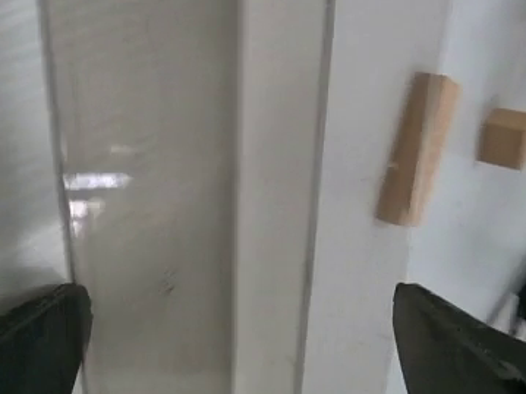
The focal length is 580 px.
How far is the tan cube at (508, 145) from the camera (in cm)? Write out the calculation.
Physical size ≈ 3.7 cm
Edges: (504, 165), (515, 111)
Size in the image = √((515 − 504)² + (165 − 111)²) = 55 px
Depth = focal length × physical size ÷ size in the image = 580 × 3.7 ÷ 55 = 39.0 cm
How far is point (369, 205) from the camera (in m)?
0.28
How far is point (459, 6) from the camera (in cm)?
28.3
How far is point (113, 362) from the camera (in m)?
0.17
